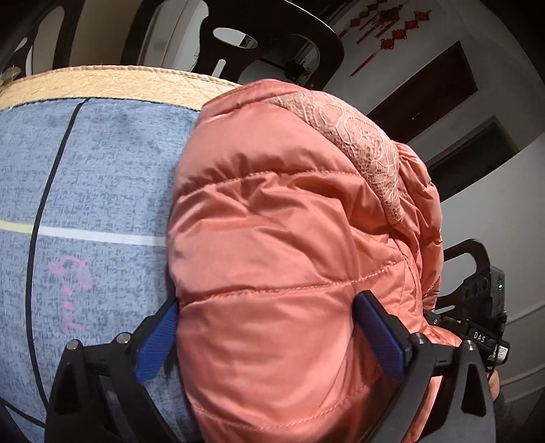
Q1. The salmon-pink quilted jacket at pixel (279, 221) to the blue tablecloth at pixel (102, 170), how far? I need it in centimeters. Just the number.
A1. 15.2

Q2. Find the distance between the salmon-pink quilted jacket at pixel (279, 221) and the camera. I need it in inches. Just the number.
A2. 3.4

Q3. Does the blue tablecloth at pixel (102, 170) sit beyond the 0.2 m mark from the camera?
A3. No

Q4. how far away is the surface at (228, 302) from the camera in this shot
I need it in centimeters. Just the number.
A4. 7.8

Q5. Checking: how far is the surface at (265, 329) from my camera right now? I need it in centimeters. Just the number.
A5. 7.6

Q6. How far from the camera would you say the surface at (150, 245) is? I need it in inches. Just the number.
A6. 5.2

